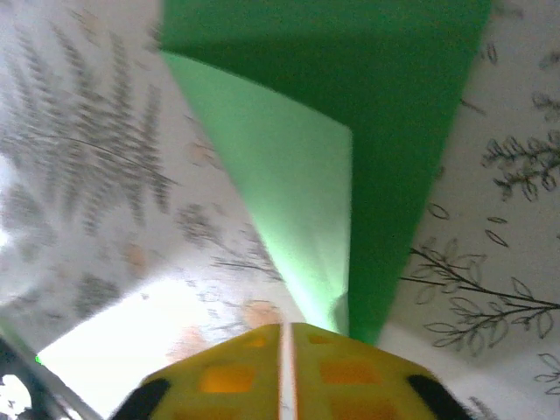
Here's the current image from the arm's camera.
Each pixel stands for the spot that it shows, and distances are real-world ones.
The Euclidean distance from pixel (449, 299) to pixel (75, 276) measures 20 cm.
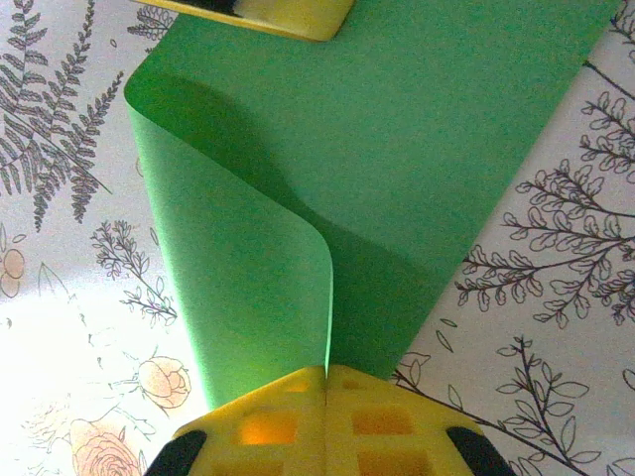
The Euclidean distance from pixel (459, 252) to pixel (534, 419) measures 4 cm.
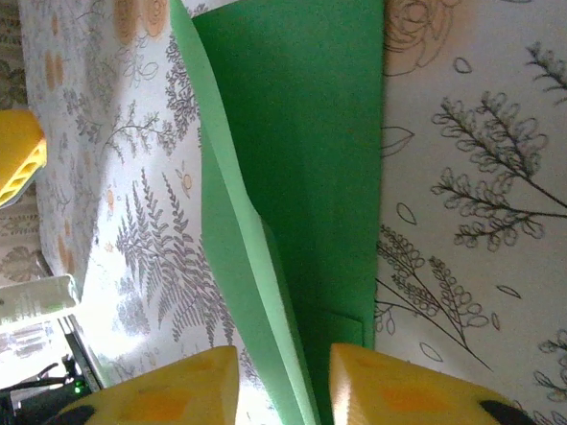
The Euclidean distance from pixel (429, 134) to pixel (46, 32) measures 42 cm.
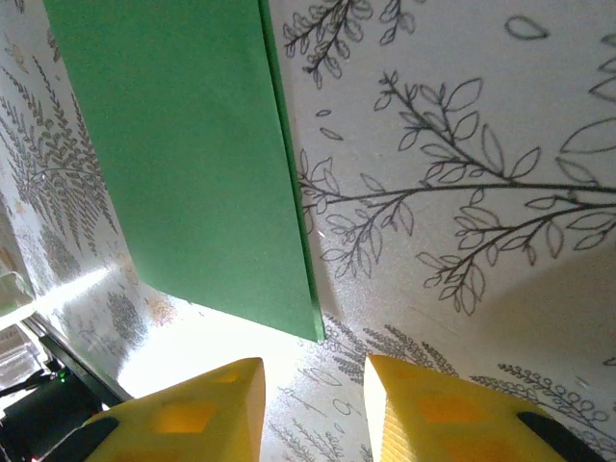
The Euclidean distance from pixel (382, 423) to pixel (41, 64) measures 18 cm.
